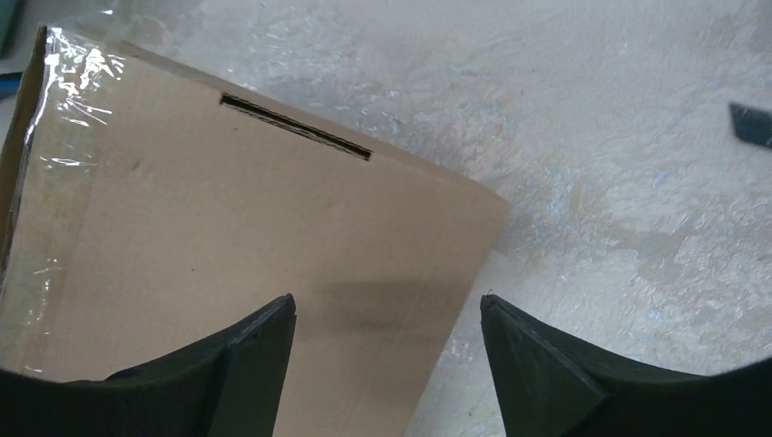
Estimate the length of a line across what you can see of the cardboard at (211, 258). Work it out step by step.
Physical size ≈ 18.0 cm
Edges: (23, 187), (442, 347)
Apparent size = √((442 - 23)² + (347 - 187)²) = 449 px
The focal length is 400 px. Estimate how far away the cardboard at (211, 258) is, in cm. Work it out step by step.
Depth = focal length × physical size / apparent size = 400 × 18.0 / 449 = 16.0 cm
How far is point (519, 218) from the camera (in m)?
0.227
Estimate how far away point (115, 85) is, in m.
0.141
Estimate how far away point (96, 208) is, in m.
0.153
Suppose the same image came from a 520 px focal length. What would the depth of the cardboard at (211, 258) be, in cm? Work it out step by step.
Depth = focal length × physical size / apparent size = 520 × 18.0 / 449 = 20.8 cm
